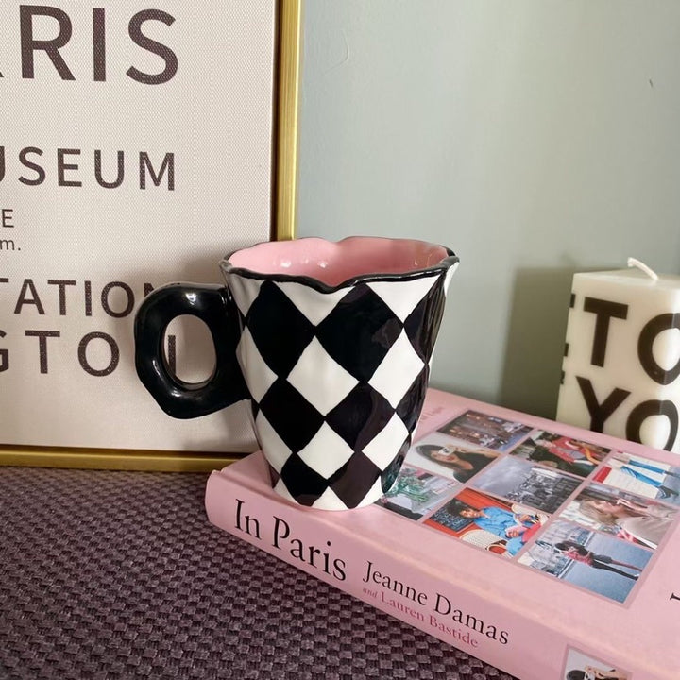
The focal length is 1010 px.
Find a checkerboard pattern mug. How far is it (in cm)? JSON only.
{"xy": [314, 355], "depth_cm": 38.2}
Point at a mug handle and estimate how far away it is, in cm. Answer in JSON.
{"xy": [222, 340], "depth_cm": 41.7}
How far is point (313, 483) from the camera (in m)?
0.401
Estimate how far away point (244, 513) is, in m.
0.421
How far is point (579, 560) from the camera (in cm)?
37.7
